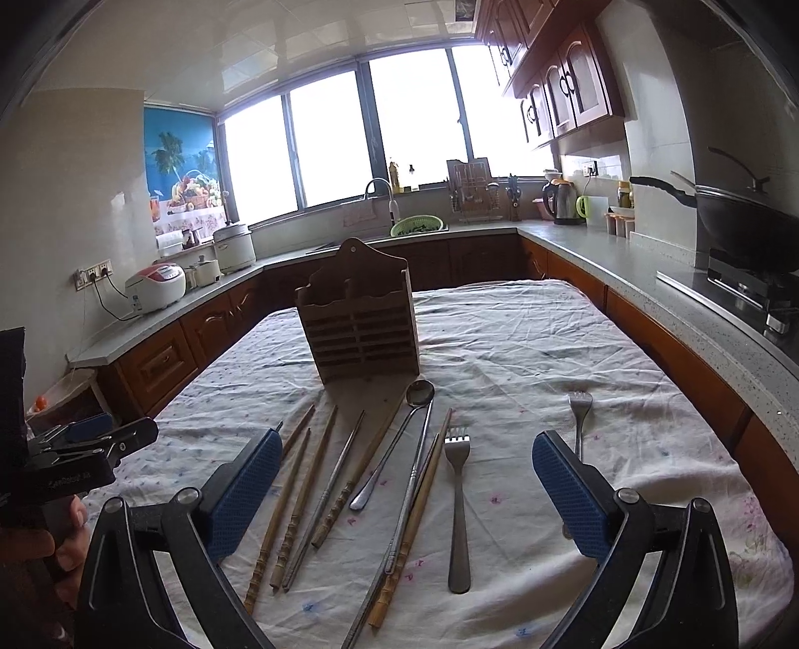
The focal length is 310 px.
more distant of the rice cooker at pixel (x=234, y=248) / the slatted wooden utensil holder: the rice cooker
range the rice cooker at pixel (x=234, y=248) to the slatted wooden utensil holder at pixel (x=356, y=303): 170.9 centimetres
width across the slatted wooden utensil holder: 14.8 centimetres
